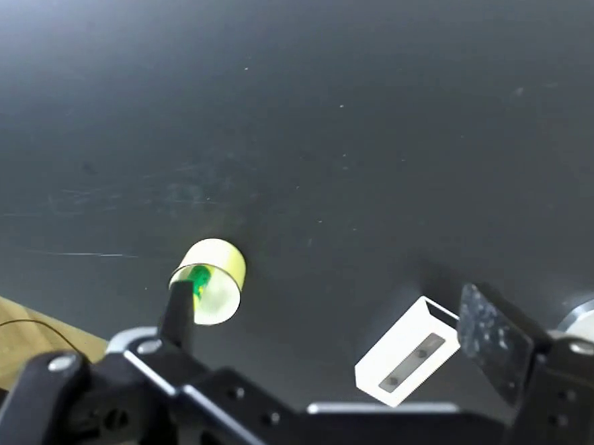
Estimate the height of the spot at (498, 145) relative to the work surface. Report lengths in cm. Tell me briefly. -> Relative to the work surface, the height of the spot at (498, 145) is 0.0 cm.
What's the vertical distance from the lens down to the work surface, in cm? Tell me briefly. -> The lens's height over the work surface is 60.9 cm.
